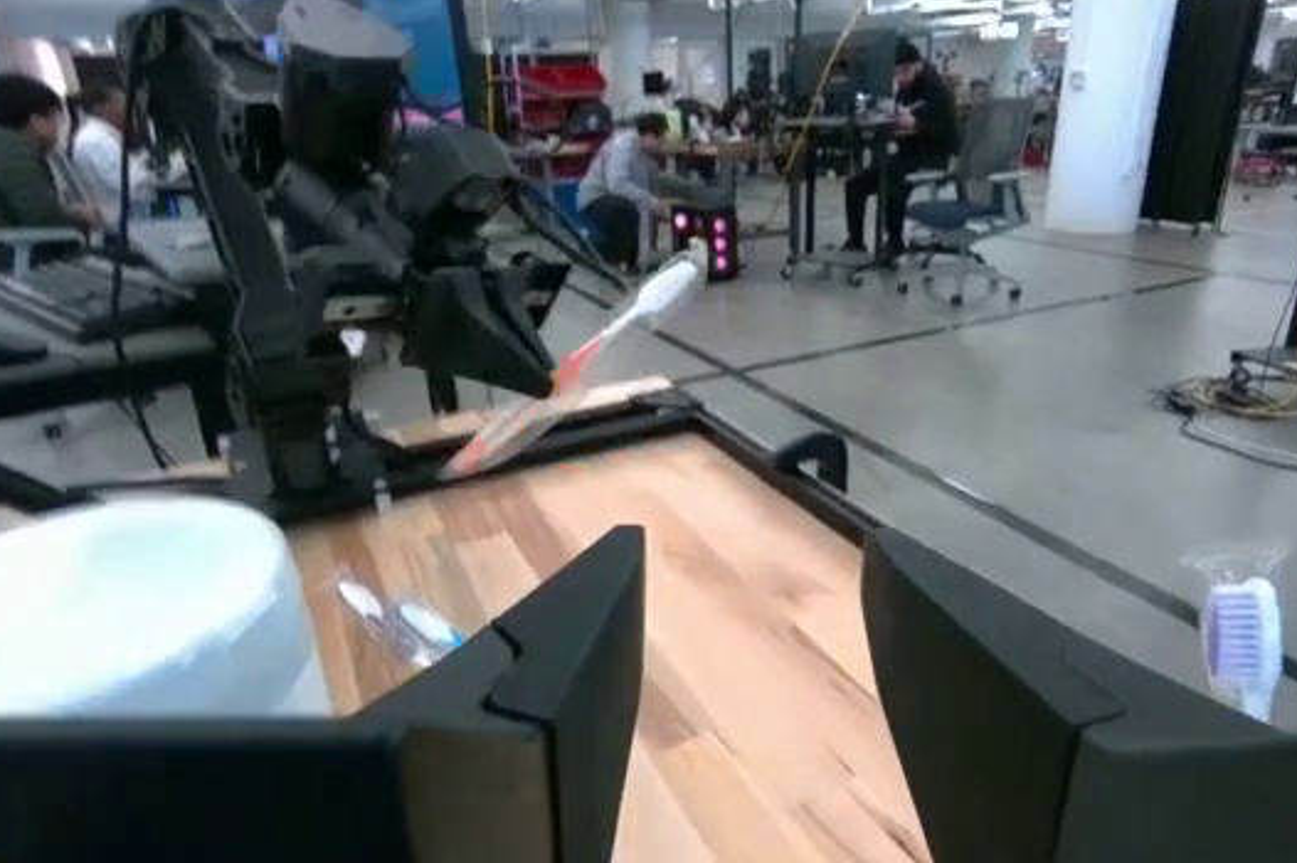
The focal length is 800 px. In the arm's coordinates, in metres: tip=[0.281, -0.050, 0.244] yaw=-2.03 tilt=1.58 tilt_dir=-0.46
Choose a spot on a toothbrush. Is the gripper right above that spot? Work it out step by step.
Toothbrush: at (1239, 625)
Where the gripper would land: below the picture
Error right in the picture: about 0.140 m
Error up in the picture: about 0.091 m
Picture right, in the arm's axes = (cos(yaw), sin(yaw)) = (cos(-2.03), sin(-2.03)) = (-0.443, -0.896)
Picture up, in the arm's axes = (-sin(yaw), cos(yaw)) = (0.896, -0.443)
Move = error right * picture right + error up * picture up = 0.140 * (-0.443, -0.896) + 0.091 * (0.896, -0.443) = (0.020, -0.166) m
Goal = tip + move = (0.281, -0.050) + (0.020, -0.166) = (0.301, -0.216) m
Distance to move = sqrt(0.020^2 + (-0.166)^2) = 0.167 m
Lined up (within 0.02 m)? 0.167 >= 0.02, so no
